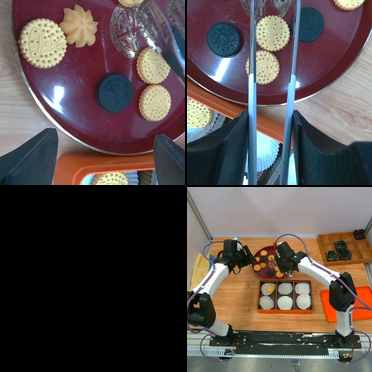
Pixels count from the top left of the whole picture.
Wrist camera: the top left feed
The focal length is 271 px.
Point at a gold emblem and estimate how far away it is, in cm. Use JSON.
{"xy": [128, 37], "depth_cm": 32.8}
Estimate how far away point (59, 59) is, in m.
0.279
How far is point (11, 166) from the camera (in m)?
0.091
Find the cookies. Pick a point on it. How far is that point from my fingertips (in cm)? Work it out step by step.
Where the fingertips would meet: at (104, 136), depth ~ 14.9 cm
Cookies: at (42, 44), depth ~ 26.7 cm
Ahead = object depth - fingertip depth = 26.7 - 14.9 = 11.8 cm
Right of the fingertips ~ -6.1 cm
Down from the fingertips ~ -7.7 cm
Straight-line distance = sqrt(ahead**2 + right**2 + down**2) = sqrt(11.8**2 + (-6.1)**2 + (-7.7)**2) = 15.4 cm
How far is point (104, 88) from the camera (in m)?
0.307
